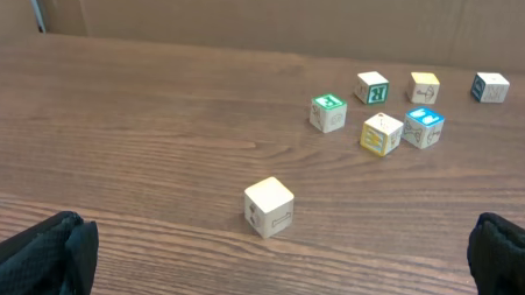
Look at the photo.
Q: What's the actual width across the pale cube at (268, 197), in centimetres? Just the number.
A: 4.4
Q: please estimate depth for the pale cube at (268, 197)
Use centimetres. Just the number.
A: 29.7
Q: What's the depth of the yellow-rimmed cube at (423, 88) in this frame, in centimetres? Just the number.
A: 47.8
